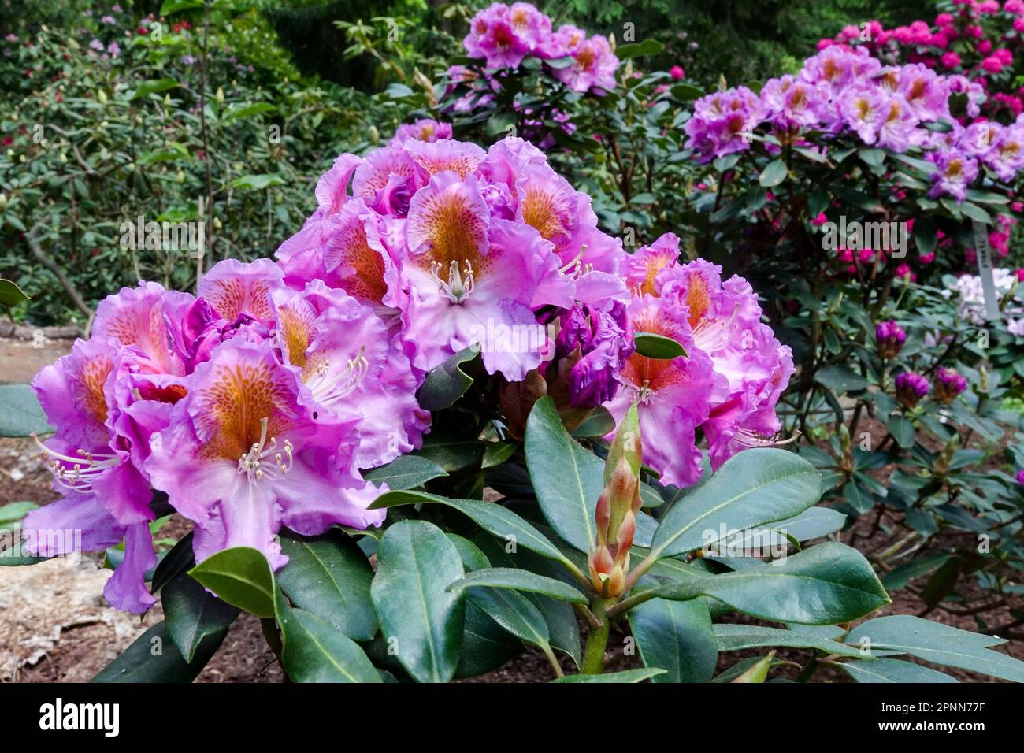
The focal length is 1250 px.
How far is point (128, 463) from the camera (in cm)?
52.5
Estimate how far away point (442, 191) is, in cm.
60.1
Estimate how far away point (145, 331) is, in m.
0.556
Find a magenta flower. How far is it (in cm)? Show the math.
Position in the image: (256, 457)
Endpoints: (178, 402), (365, 527)
Span in the image = √((365 − 178)² + (527 − 402)²) = 225 px
Real span ≈ 9.7 cm
Depth = focal length × real span / span in the image = 1250 × 9.7 / 225 = 53.9 cm
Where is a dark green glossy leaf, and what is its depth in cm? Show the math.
Position in the image: (740, 499)
Endpoints: (651, 544), (813, 466)
Span in the image = √((813 − 651)² + (544 − 466)²) = 180 px
Real span ≈ 8.6 cm
Depth = focal length × real span / span in the image = 1250 × 8.6 / 180 = 59.7 cm
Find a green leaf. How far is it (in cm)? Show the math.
Position in the image: (794, 586)
Endpoints: (656, 590), (884, 588)
Span in the image = √((884 − 656)² + (590 − 588)²) = 228 px
Real span ≈ 9.6 cm
Depth = focal length × real span / span in the image = 1250 × 9.6 / 228 = 52.6 cm
